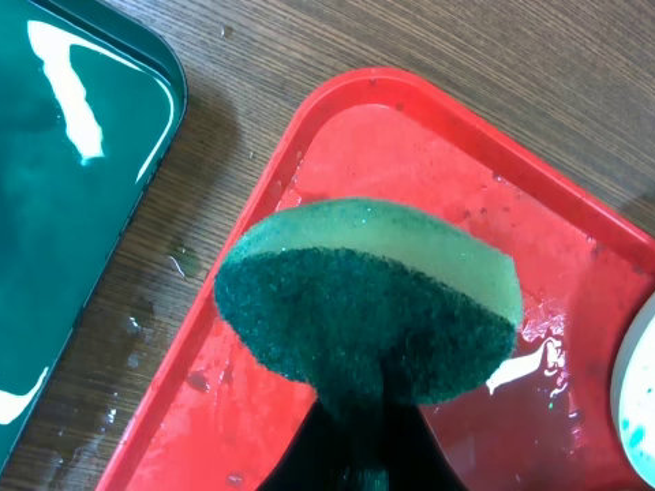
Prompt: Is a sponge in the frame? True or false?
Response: true

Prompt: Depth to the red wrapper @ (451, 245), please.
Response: not visible

